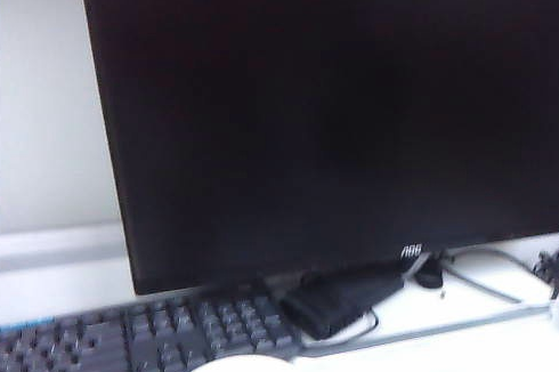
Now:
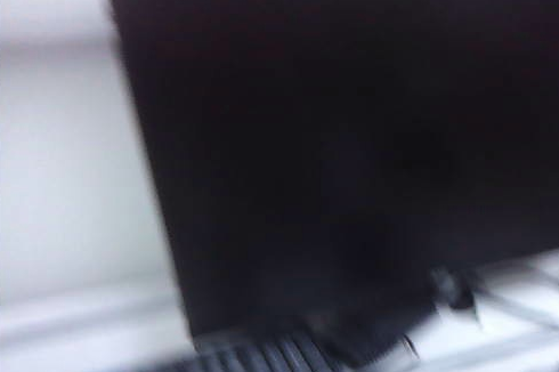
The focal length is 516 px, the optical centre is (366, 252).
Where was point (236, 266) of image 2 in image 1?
[196, 215]
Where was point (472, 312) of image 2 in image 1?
[439, 288]
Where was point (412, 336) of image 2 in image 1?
[376, 307]
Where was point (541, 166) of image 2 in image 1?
[529, 144]
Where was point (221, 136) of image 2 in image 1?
[192, 65]
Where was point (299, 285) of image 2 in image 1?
[263, 243]
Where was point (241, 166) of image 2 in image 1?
[211, 102]
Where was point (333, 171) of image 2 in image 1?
[314, 122]
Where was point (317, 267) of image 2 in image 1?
[285, 226]
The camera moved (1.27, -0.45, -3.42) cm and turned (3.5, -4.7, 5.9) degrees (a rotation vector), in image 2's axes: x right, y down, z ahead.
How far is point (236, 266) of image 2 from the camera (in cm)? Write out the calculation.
Match in image 1: (196, 215)
Lens distortion: small
Corrected for the turn = (196, 215) rotated by (-3.5, 4.7, -5.9) degrees = (241, 262)
Shift in x = 241 - 236 = 5 px, too small to triangulate
Depth ≈ 49.0 cm
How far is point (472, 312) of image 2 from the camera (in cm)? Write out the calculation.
Match in image 1: (439, 288)
Lens distortion: small
Corrected for the turn = (439, 288) rotated by (-3.5, 4.7, -5.9) degrees = (488, 311)
Shift in x = 488 - 472 = 16 px
Pixels from centre = 488 - 366 = 122 px
Depth = (focal length · move right - pixels from centre · move ahead) / shift = (516 · 1.27 - 122 · (-3.42)) / 16 = (655.32 - (-417.24)) / 16 = 1072.56 / 16 = 67.0 cm
